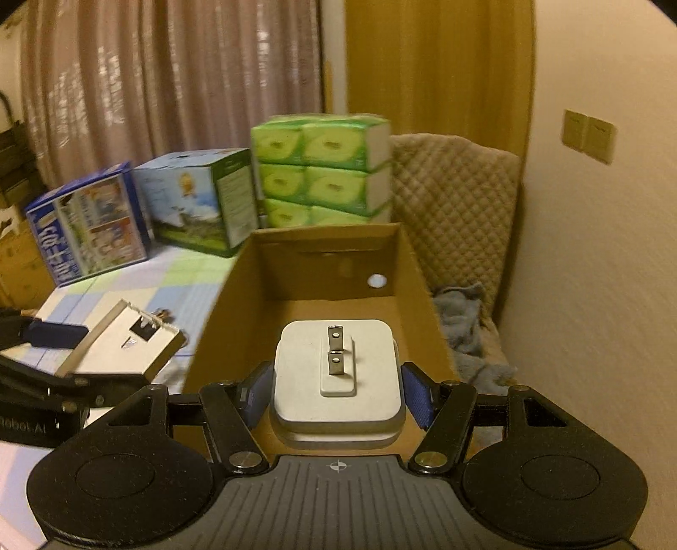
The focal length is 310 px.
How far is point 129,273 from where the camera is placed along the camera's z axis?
600 millimetres

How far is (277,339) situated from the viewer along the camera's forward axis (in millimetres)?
435

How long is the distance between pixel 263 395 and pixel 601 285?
0.717 metres

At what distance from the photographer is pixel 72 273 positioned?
22.08 inches

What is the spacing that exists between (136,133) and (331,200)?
55.72 inches

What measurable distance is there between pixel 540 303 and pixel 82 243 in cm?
116.4

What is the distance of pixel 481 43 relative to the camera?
525 millimetres

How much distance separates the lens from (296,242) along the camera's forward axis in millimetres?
438

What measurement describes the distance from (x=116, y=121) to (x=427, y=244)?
1643 millimetres

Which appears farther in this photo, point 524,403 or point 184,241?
point 184,241

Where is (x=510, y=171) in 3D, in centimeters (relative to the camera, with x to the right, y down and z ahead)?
(43.7, -30.7, 67.3)

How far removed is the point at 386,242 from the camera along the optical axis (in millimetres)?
439

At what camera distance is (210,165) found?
1.647 feet

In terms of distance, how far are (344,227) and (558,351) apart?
25.94 inches

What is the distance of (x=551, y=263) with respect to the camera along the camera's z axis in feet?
2.229

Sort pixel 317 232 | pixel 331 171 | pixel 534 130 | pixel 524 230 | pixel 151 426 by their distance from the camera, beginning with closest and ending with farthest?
1. pixel 151 426
2. pixel 317 232
3. pixel 331 171
4. pixel 534 130
5. pixel 524 230

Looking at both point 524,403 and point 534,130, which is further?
point 534,130

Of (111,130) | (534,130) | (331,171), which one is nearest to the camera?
(331,171)

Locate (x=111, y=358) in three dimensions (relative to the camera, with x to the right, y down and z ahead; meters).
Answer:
(-0.141, 0.041, 0.159)

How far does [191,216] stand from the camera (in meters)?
0.591

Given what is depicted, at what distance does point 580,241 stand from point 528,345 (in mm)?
368

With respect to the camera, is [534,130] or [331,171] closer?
[331,171]

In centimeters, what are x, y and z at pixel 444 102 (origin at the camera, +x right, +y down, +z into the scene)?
(25.3, -45.3, 62.5)
